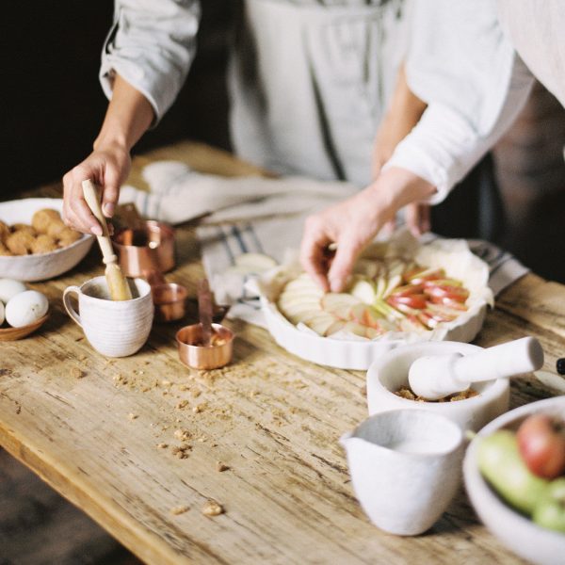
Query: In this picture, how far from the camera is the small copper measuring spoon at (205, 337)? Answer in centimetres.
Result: 139.5 centimetres
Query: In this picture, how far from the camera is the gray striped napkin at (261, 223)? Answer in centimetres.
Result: 174.4 centimetres
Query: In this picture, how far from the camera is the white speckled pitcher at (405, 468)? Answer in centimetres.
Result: 106.3 centimetres
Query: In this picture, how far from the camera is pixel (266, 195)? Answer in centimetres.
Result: 180.3 centimetres
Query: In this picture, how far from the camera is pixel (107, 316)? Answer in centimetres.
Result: 134.4 centimetres
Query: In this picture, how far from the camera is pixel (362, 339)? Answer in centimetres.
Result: 134.5 centimetres
